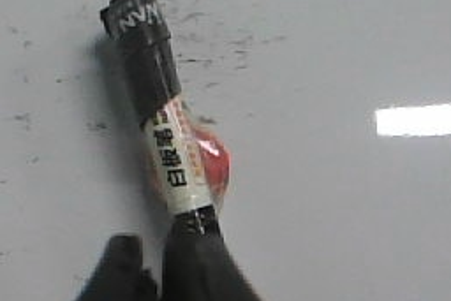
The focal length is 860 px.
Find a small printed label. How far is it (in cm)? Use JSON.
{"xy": [177, 157], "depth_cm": 29.5}
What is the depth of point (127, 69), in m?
0.298
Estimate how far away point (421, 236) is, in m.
0.315
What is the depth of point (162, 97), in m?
0.295
